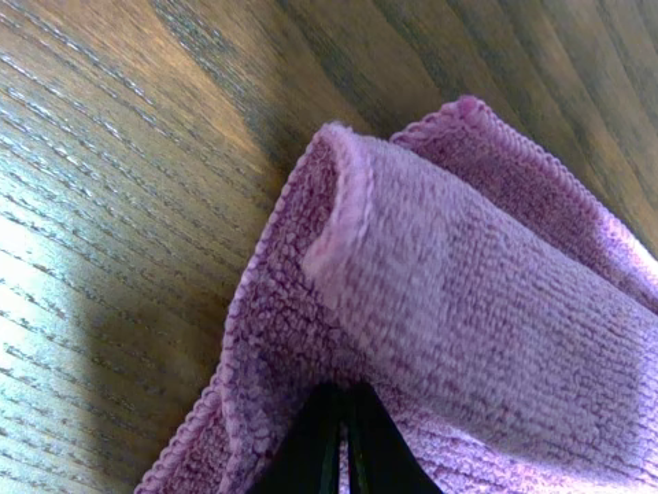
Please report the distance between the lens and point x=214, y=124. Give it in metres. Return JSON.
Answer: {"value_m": 0.078}
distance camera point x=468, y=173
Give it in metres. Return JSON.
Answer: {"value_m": 0.097}
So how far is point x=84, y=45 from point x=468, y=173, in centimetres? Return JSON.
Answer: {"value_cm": 7.6}
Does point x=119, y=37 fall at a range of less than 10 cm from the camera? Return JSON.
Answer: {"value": true}
